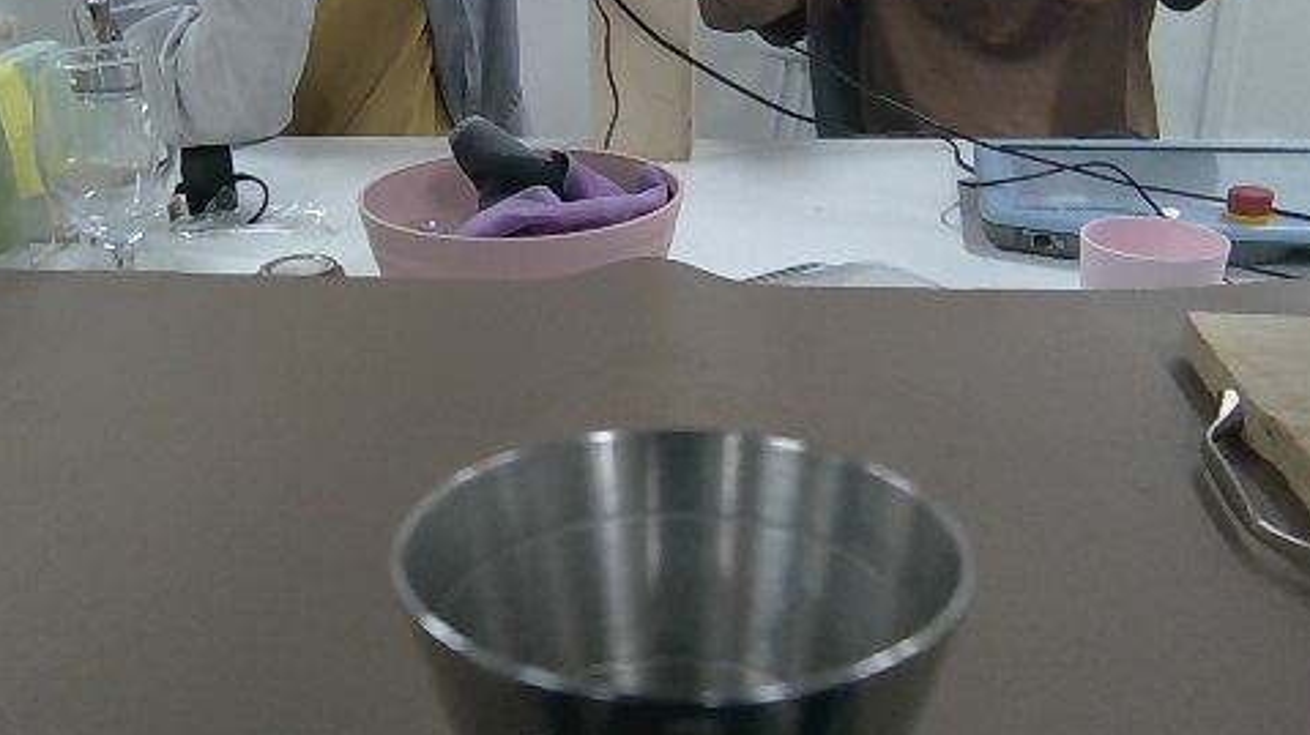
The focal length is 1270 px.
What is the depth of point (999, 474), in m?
0.416
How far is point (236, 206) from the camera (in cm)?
103.5
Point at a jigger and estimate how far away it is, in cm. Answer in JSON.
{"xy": [682, 627], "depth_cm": 17.0}
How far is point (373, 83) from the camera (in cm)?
144.2
